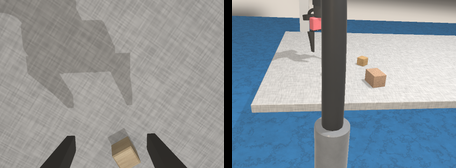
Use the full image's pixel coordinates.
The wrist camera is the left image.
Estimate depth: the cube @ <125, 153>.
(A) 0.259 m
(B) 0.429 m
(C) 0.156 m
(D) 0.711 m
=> (C) 0.156 m
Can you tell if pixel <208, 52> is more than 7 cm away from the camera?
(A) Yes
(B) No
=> (A) Yes
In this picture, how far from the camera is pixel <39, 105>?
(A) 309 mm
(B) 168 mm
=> (B) 168 mm
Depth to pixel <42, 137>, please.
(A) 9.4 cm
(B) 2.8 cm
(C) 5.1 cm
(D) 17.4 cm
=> (D) 17.4 cm
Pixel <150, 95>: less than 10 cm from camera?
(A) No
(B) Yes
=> (A) No
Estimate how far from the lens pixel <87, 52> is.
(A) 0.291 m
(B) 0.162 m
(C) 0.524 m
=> (B) 0.162 m
